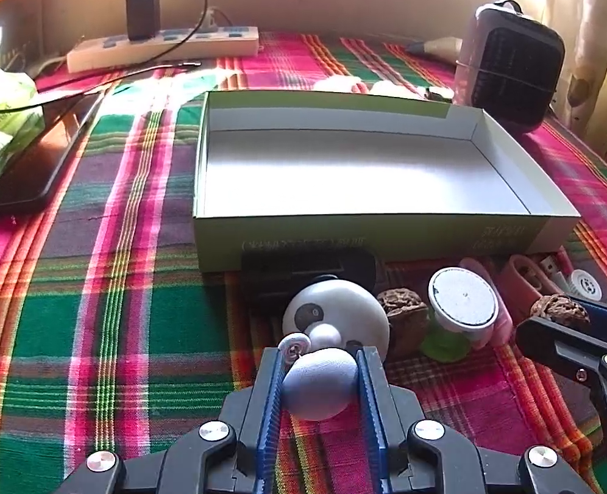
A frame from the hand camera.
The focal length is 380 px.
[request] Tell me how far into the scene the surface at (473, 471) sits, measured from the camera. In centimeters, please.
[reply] 5.9 cm
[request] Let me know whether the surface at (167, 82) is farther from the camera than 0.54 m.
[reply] no
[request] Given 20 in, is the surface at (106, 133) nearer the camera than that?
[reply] yes
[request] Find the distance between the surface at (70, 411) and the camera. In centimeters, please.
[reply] 12.5 cm
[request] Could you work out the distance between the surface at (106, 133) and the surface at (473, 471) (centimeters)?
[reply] 31.9 cm
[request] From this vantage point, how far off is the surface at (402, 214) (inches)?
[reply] 6.8 in
